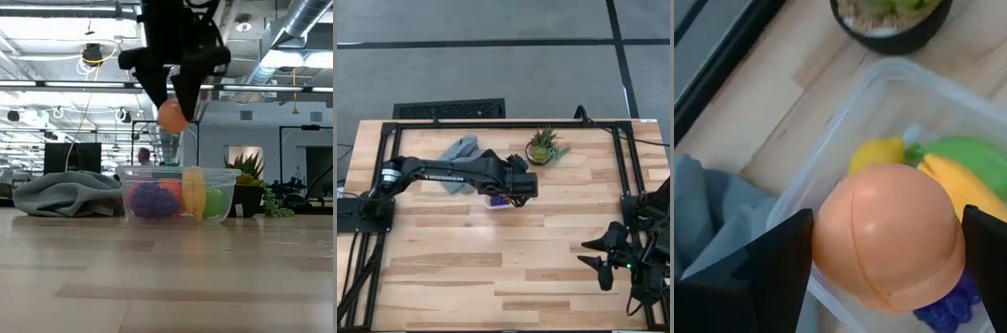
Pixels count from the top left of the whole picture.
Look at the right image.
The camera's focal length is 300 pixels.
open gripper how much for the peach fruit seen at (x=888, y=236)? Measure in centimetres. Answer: 5.0 cm
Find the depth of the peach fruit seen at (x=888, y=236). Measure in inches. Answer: 3.5 in
